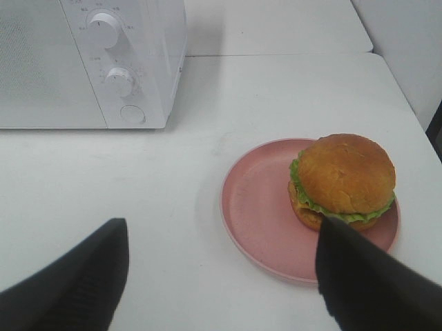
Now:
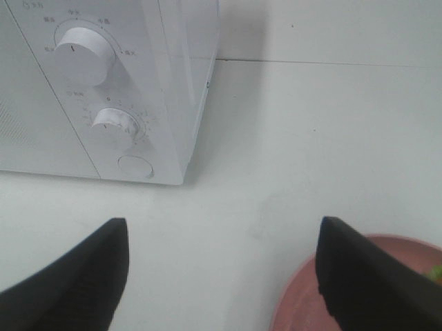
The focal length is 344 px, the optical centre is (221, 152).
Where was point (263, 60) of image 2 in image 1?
[220, 55]
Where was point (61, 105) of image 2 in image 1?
[85, 68]
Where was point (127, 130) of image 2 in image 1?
[128, 80]
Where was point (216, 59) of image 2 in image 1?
[186, 56]
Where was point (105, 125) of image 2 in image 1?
[114, 76]
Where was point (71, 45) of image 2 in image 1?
[98, 21]
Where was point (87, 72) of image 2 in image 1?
[106, 39]
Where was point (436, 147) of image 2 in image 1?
[337, 99]
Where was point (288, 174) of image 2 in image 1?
[238, 121]
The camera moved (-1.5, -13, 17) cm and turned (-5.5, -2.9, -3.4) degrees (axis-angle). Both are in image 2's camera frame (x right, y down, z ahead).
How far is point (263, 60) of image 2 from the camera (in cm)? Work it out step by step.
In image 1: (220, 55)
Lens distortion: small
Without the rotation = (220, 55) rotated by (5.5, 2.9, 3.4) degrees = (245, 19)
Parallax in y = 19 - 60 = -41 px
Pixels from centre = 19 - 152 = -133 px
Depth = (focal length * move down - pixels from centre * move ahead) / parallax = (344 * (-13) - (-133) * 17) / (-41) = (-4472 - (-2261)) / (-41) = -2211 / (-41) = 53.9 cm
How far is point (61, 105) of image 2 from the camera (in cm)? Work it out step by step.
In image 1: (85, 68)
Lens distortion: small
Without the rotation = (85, 68) rotated by (5.5, 2.9, 3.4) degrees = (107, 26)
Parallax in y = 26 - 105 = -79 px
Pixels from centre = 26 - 152 = -126 px
Depth = (focal length * move down - pixels from centre * move ahead) / parallax = (344 * (-13) - (-126) * 17) / (-79) = (-4472 - (-2142)) / (-79) = -2330 / (-79) = 29.5 cm
